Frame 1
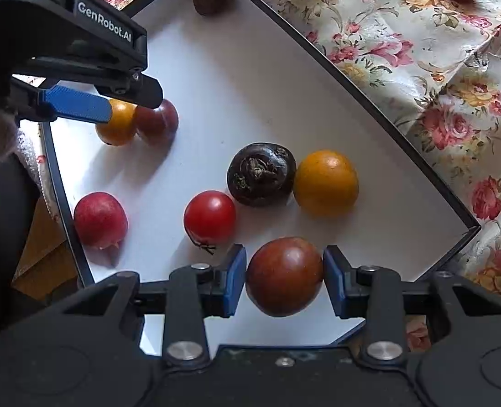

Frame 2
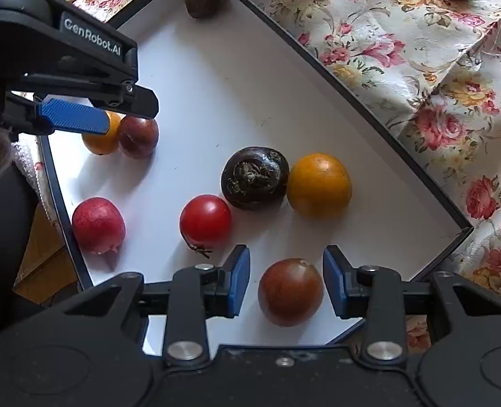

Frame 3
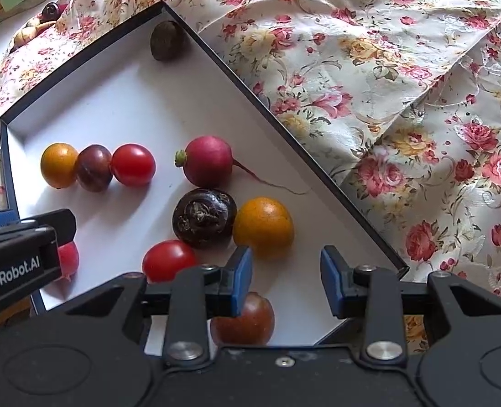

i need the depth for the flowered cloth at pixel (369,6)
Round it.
10 inches

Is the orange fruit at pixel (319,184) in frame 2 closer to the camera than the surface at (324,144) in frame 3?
Yes

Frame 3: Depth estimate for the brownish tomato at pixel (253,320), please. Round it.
7 inches

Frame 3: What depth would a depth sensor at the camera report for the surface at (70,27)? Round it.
18 inches

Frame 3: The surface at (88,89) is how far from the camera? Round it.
12 inches

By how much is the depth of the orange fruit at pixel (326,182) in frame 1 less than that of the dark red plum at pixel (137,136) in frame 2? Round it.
2 inches

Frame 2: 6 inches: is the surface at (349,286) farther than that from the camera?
No

